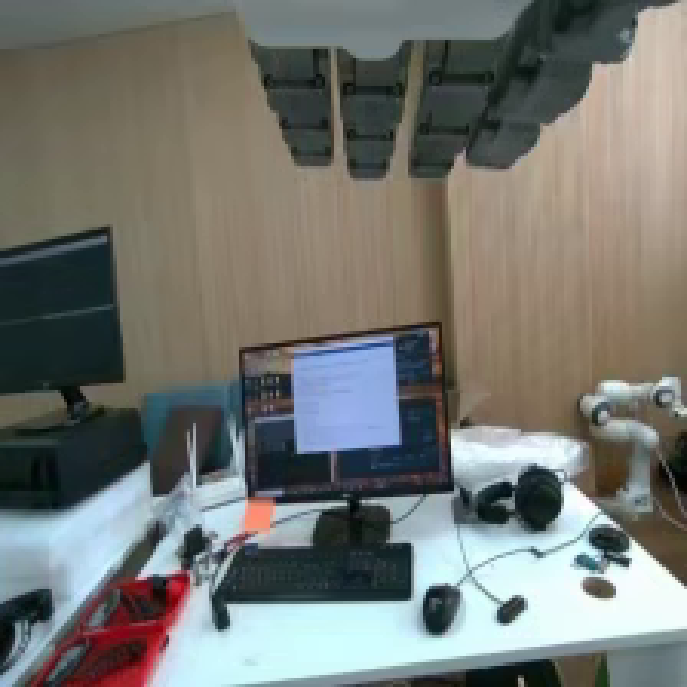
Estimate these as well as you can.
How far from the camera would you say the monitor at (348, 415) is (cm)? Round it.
~109 centimetres
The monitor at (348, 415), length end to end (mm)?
~530 millimetres
